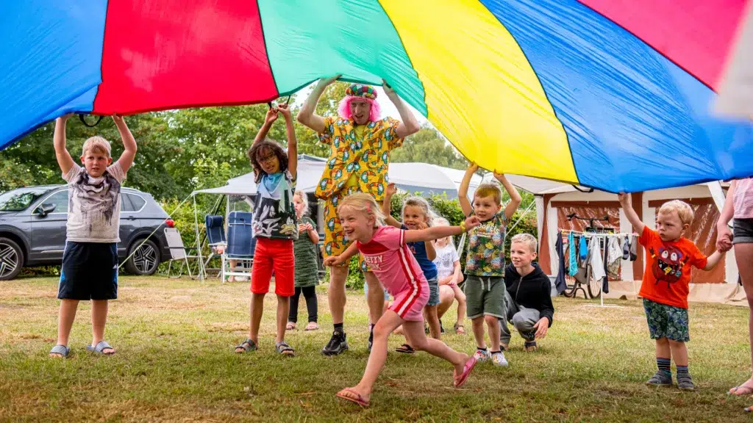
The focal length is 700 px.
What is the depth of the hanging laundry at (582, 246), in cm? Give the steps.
Endpoints: (582, 236), (583, 260)
Physical size ≈ 37.6 cm
Size in the image = √((583 − 582)² + (260 − 236)²) = 24 px
Depth = focal length × physical size ÷ size in the image = 700 × 37.6 ÷ 24 = 1096.7 cm
